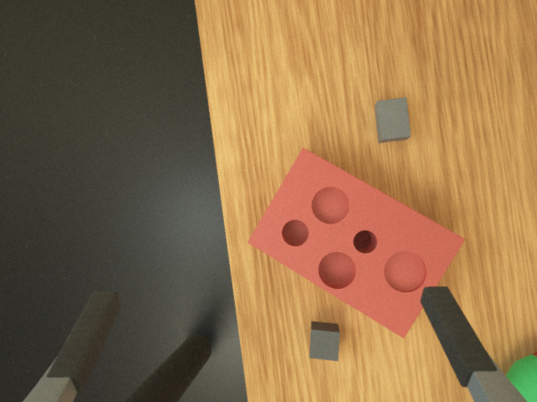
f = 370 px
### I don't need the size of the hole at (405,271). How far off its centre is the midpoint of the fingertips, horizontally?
0.123 meters

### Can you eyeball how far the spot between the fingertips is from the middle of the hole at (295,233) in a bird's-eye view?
0.009 meters

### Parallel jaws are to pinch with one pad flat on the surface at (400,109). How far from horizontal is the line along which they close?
90 degrees

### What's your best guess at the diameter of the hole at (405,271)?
0.047 meters

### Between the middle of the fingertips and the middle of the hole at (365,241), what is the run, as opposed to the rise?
0.072 meters

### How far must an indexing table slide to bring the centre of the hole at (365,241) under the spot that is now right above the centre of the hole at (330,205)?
0.058 meters

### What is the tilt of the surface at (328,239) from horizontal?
0 degrees

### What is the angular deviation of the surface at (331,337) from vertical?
90 degrees

